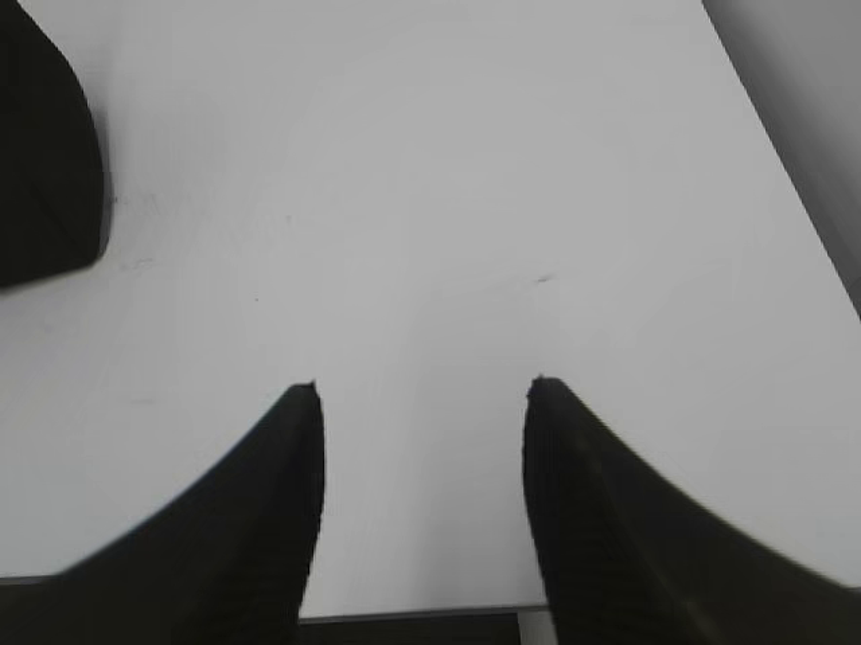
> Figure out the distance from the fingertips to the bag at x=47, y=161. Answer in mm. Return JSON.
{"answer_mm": 339}
